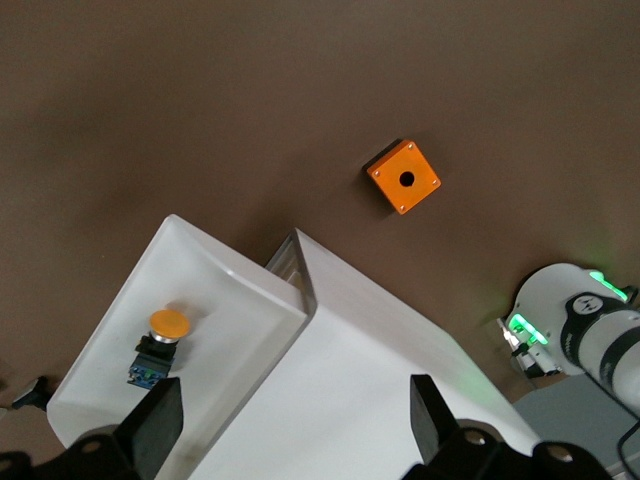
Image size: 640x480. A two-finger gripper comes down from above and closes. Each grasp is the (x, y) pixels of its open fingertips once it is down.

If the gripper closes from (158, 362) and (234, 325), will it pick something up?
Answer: No

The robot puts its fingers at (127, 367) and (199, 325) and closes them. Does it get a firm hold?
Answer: Yes

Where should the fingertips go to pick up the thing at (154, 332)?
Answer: [[130, 333], [187, 353]]

